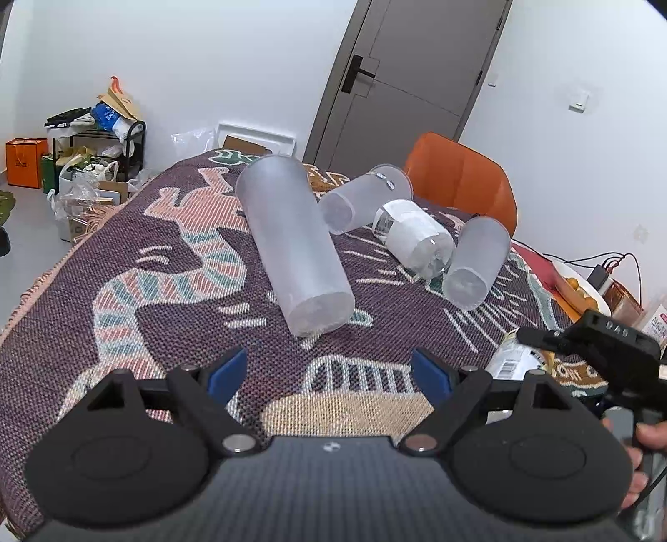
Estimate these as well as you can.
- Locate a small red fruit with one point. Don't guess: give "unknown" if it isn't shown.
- unknown
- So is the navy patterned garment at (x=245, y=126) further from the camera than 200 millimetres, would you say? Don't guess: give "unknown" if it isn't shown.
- unknown
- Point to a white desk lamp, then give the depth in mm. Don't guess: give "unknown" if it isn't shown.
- unknown
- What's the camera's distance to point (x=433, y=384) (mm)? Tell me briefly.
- In camera coordinates, point (x=433, y=384) has a depth of 116 millimetres.
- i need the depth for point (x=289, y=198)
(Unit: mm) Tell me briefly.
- The estimated depth of point (x=289, y=198) from the camera is 273 millimetres.
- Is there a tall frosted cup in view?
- yep
